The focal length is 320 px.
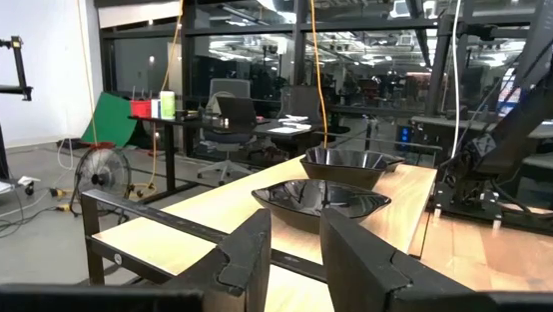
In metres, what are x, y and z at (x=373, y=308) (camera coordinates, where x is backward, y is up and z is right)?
(-0.065, -0.031, 0.020)

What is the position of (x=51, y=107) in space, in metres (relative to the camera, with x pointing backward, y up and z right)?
(-3.957, 0.607, -2.826)

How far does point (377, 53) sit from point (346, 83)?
1.507 feet

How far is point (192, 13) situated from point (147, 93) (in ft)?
4.16

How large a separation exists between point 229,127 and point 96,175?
111.9 centimetres

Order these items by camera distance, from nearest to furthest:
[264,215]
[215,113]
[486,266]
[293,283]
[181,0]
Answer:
[264,215] < [293,283] < [486,266] < [215,113] < [181,0]

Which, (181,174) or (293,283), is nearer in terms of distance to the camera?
(293,283)

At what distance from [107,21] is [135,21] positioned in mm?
492

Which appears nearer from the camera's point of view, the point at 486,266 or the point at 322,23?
the point at 486,266

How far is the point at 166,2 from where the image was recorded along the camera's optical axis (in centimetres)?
413.6

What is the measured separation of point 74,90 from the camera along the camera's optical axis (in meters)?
4.20

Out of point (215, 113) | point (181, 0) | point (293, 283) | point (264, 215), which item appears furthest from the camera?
point (181, 0)

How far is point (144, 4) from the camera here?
4240mm

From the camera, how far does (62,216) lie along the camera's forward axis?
253.0 centimetres

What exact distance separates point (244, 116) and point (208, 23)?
2.33m

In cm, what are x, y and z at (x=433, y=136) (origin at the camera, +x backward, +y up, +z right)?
(-129.0, 7.6, 61.8)

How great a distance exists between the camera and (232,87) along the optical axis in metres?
3.49

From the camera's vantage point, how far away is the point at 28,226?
2323 mm

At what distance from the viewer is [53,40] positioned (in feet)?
12.85

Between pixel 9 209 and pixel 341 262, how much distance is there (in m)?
3.40

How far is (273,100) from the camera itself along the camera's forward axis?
3.69 meters

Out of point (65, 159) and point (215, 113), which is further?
point (65, 159)

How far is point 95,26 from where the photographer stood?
4509mm
